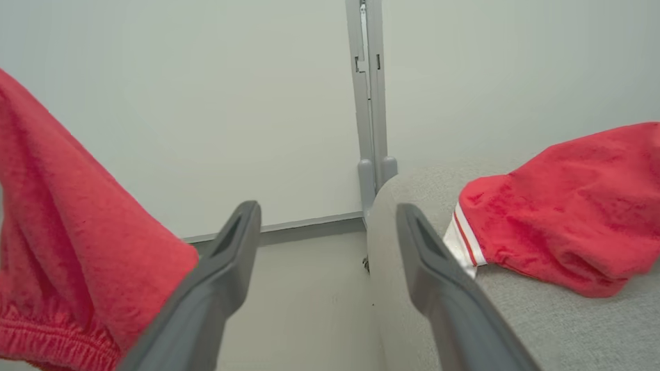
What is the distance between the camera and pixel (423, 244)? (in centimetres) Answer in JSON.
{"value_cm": 9.1}
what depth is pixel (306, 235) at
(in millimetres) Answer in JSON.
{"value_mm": 1044}
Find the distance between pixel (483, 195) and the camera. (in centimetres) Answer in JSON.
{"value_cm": 35.3}
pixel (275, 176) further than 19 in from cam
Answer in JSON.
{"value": true}
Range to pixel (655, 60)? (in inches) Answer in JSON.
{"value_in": 34.3}
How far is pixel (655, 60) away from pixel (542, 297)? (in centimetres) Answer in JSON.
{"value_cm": 96.8}
